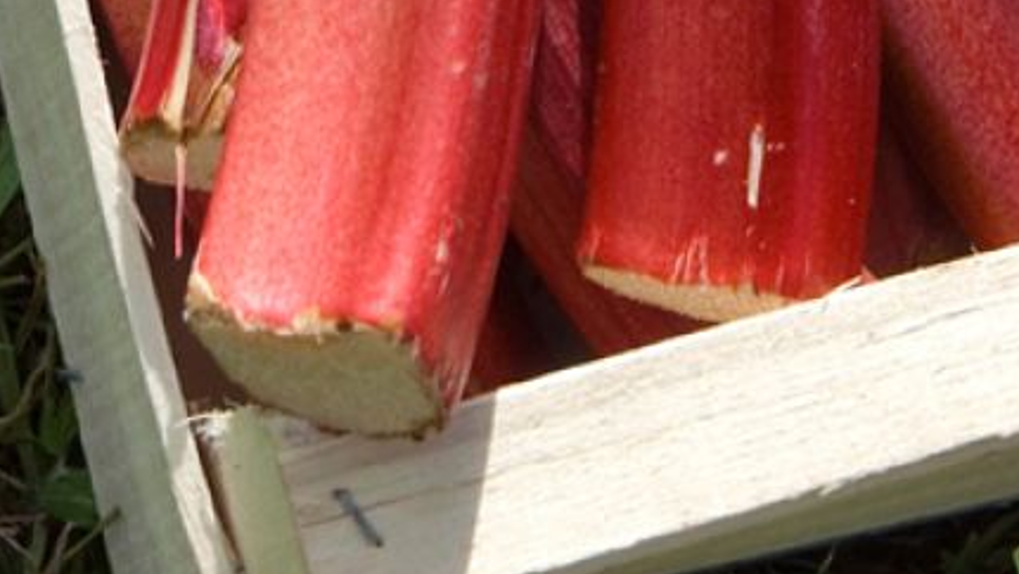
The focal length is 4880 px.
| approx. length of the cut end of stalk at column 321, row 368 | 31 millimeters. |
